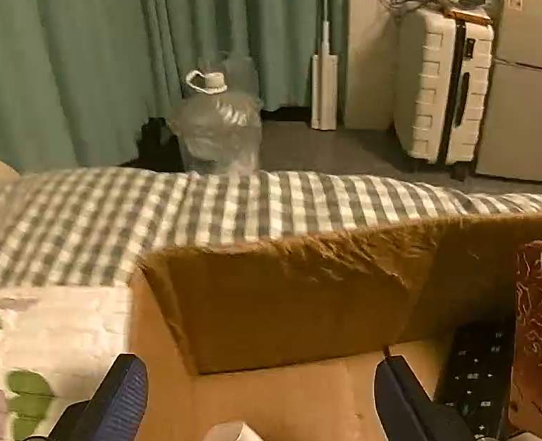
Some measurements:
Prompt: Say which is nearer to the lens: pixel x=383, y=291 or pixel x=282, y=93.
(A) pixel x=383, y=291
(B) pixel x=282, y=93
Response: (A) pixel x=383, y=291

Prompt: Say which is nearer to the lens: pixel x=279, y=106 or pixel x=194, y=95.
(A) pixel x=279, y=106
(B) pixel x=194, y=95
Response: (B) pixel x=194, y=95

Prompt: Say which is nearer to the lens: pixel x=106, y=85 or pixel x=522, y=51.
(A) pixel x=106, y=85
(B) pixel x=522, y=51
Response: (B) pixel x=522, y=51

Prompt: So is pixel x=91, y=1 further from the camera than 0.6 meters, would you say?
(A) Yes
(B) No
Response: (A) Yes

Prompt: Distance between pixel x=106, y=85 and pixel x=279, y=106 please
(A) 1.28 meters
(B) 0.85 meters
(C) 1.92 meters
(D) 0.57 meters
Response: (B) 0.85 meters

